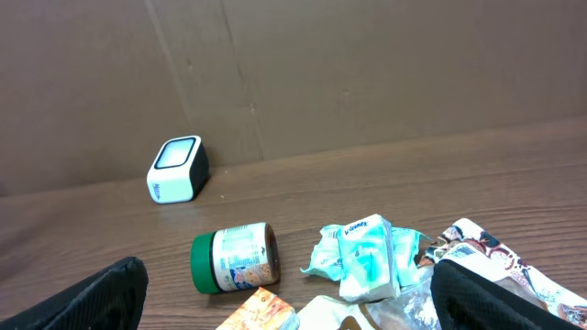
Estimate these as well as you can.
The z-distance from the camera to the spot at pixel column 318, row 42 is 0.542 metres.
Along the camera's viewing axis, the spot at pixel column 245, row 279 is 0.300 metres out.
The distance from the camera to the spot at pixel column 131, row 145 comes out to 0.696 metres.
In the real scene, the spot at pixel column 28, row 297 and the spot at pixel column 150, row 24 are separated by 0.485 metres, point to point.
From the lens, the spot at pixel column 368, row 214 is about 0.409 metres away.
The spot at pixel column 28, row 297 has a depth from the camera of 0.401 metres.
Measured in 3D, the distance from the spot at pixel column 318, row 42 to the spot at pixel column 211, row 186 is 0.343 metres.
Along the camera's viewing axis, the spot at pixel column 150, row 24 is 0.565 metres out.
